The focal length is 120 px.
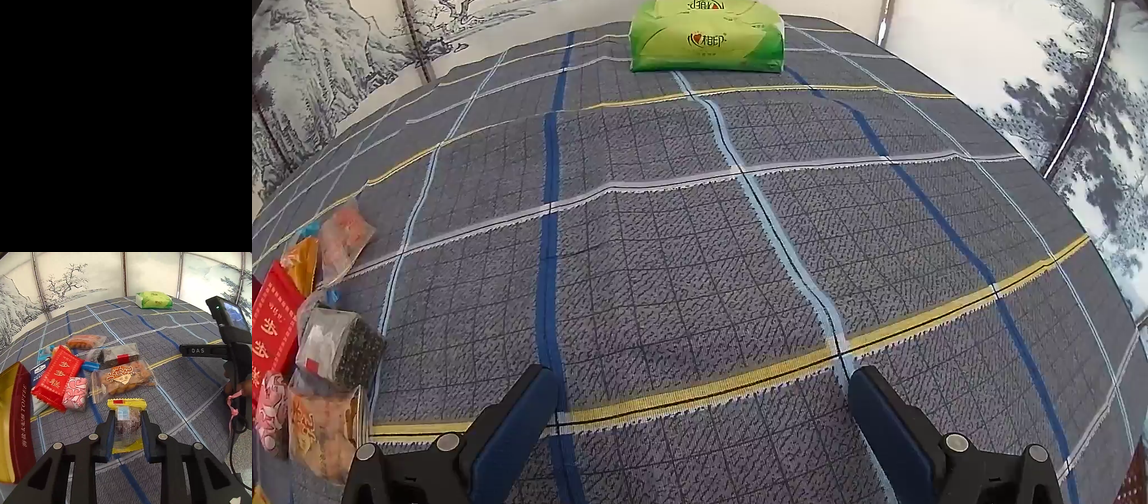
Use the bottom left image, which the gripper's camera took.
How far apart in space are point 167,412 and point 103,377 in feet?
0.344

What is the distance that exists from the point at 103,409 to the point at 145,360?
0.378 feet

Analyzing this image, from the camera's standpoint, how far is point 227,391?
144 mm

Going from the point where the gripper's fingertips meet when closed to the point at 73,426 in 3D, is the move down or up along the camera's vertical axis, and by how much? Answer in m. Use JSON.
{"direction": "down", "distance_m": 0.027}

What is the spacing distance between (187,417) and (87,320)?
38.9cm

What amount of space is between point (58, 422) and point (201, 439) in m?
0.208

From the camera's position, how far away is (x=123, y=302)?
470mm

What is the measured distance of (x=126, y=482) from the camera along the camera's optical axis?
0.101 metres

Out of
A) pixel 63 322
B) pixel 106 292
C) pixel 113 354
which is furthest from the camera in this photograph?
pixel 106 292

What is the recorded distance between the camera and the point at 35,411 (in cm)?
14.9

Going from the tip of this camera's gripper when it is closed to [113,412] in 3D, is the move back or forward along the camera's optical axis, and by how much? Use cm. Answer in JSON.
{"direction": "back", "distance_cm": 1.9}

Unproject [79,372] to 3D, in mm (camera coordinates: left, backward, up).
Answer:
(86, -209, 12)

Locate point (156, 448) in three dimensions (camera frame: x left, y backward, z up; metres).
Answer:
(-0.020, -0.066, -0.046)

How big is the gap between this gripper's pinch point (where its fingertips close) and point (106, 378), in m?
0.070

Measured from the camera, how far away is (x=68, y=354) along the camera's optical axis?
19.8cm

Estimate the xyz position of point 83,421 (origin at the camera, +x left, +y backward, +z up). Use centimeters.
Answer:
(6.0, -15.2, -6.0)

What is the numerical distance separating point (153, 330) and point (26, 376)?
0.322 metres

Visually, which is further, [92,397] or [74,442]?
[92,397]

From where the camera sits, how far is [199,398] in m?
0.165

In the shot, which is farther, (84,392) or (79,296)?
(79,296)

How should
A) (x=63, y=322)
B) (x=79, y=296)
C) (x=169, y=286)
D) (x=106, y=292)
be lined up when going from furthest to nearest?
1. (x=169, y=286)
2. (x=106, y=292)
3. (x=79, y=296)
4. (x=63, y=322)

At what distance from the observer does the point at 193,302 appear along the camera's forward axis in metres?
0.722

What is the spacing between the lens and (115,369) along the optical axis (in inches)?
7.06

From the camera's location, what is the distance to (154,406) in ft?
0.531

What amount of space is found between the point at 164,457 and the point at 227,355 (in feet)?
0.483

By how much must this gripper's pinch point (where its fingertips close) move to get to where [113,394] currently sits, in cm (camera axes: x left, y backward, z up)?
(2.2, -4.6, 1.6)

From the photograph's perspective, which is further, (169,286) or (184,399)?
(169,286)
